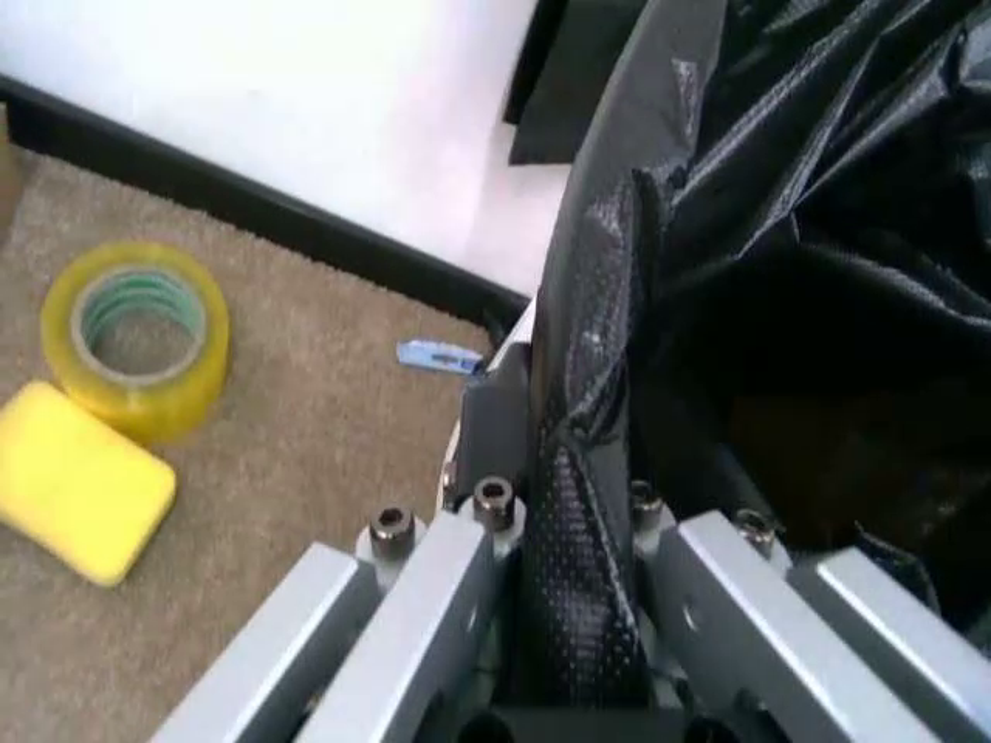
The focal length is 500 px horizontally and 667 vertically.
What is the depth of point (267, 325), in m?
0.483
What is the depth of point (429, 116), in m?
0.438
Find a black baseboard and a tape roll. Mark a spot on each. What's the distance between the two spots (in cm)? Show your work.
Black baseboard: at (53, 127), depth ≈ 43.3 cm
Tape roll: at (115, 279), depth ≈ 39.9 cm
Difference across the image ≈ 13.3 cm
Depth difference = 43.3 - 39.9 = 3.4 cm
Distance = √(difference across the image² + depth difference²) = √(13.3² + 3.4²) = 13.7 cm
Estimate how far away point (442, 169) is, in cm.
47.3
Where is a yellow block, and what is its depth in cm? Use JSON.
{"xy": [84, 491], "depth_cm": 34.2}
